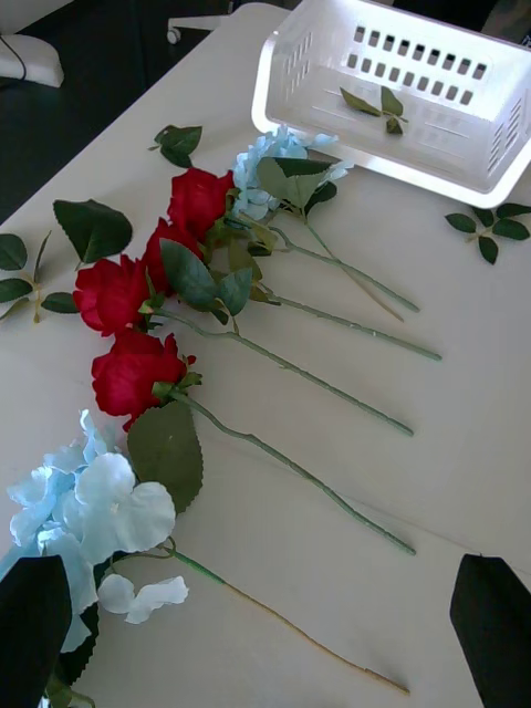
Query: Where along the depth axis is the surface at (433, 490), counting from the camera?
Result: Somewhere near 39.8 centimetres.
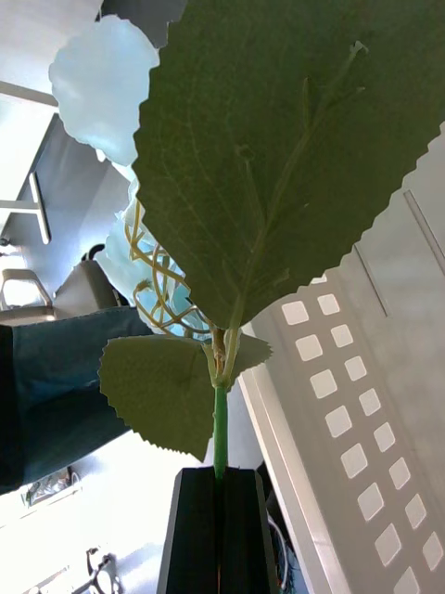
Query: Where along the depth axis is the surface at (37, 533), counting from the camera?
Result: Somewhere near 284.3 centimetres.
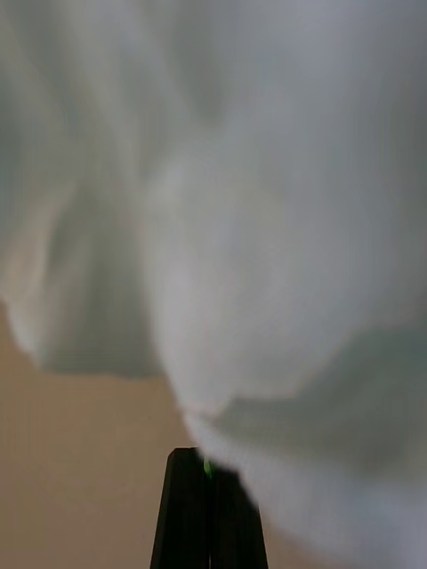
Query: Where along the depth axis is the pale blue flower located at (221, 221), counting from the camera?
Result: Somewhere near 16.8 centimetres.
